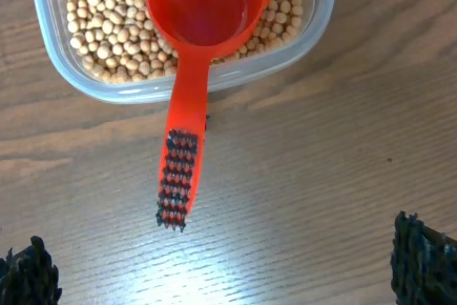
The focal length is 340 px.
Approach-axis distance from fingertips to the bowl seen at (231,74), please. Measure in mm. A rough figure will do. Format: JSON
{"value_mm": 112}
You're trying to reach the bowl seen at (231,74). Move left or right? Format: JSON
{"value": "right"}
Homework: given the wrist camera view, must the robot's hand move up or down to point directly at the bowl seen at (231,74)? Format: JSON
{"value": "up"}
